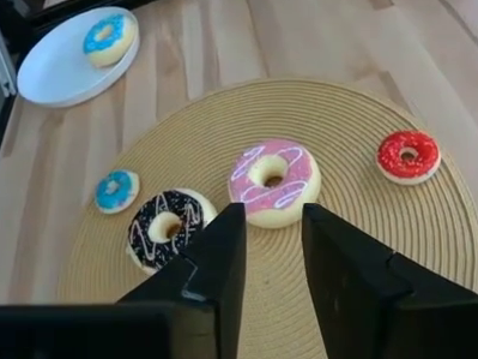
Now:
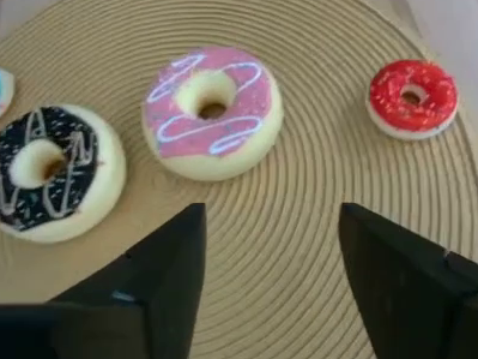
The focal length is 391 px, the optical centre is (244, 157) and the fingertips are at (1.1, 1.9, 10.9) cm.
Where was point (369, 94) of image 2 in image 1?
[377, 157]
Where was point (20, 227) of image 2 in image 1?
[159, 268]
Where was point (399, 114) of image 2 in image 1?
[398, 167]
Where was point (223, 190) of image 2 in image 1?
[287, 233]
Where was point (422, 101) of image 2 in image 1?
[415, 157]
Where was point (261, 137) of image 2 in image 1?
[308, 193]
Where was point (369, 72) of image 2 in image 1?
[378, 143]
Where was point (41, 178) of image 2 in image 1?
[166, 237]
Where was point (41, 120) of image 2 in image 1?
[164, 199]
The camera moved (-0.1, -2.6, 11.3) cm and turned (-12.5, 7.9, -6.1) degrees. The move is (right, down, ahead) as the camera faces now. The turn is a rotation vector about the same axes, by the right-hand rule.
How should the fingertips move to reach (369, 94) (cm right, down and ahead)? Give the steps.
Same point in image 1: (377, 157)
Lens distortion: small
Corrected for the turn = (377, 157) rotated by (12.5, -7.9, 6.1) degrees = (325, 83)
Disparity in x = 325 - 369 = -44 px
Pixels from centre = 325 - 244 = 81 px
Depth = (focal length · move right - pixels from centre · move ahead) / disparity = (391 · (-0.1) - 81 · 11.3) / (-44) = (-39.1 - 915.3) / (-44) = -954.4 / (-44) = 21.7 cm
Right of the camera = (x - centre x) · depth / focal length = (369 - 244) · 21.7 / 391 = 6.9 cm
Down from the camera = (y - centre y) · depth / focal length = (94 - 157) · 21.7 / 391 = -3.5 cm
From the fingertips = (right, down, depth) - fingertips = (6.9, -3.5, 21.7) - (1.1, 1.9, 10.9) = (5.8, -5.4, 10.8) cm
If I closed now, would that point be between the fingertips? no
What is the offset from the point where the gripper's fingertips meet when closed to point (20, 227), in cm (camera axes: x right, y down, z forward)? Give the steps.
Same point in image 1: (159, 268)
Lens distortion: small
Corrected for the turn = (159, 268) rotated by (12.5, -7.9, 6.1) degrees = (97, 170)
Disparity in x = 97 - 20 = 77 px
Pixels from centre = 97 - 244 = -147 px
Depth = (focal length · move right - pixels from centre · move ahead) / disparity = (391 · (-0.1) - (-147) · 11.3) / 77 = (-39.1 - (-1661.1)) / 77 = 1622 / 77 = 21.1 cm
Right of the camera = (x - centre x) · depth / focal length = (20 - 244) · 21.1 / 391 = -12.1 cm
Down from the camera = (y - centre y) · depth / focal length = (227 - 157) · 21.1 / 391 = 3.8 cm
From the fingertips = (right, down, depth) - fingertips = (-12.1, 3.8, 21.1) - (1.1, 1.9, 10.9) = (-13.2, 1.9, 10.2) cm
If I closed now, would that point be between the fingertips? no
